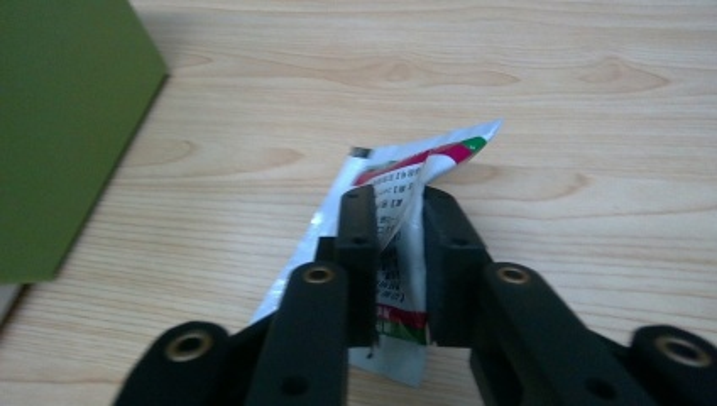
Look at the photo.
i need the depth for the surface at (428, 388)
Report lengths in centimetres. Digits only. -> 9.9
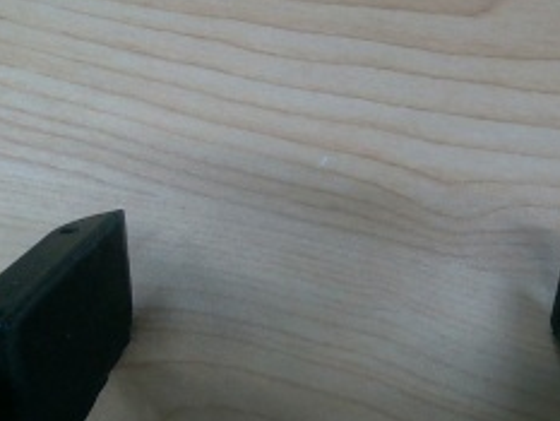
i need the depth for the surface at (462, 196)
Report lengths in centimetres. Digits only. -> 11.4
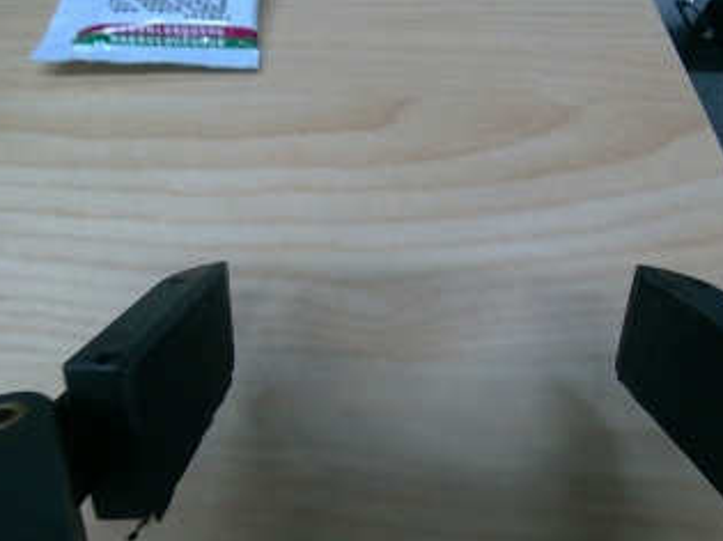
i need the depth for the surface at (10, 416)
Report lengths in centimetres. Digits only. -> 6.2
